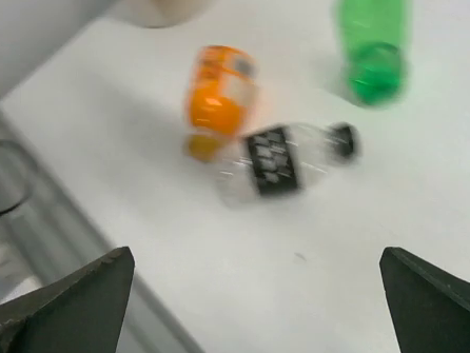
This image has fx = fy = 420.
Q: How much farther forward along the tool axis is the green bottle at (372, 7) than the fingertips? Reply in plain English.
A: The approach-axis offset between the TCP and the green bottle at (372, 7) is 259 mm.
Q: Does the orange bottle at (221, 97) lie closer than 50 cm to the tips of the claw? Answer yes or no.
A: Yes.
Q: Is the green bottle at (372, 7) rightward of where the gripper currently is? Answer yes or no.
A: Yes.
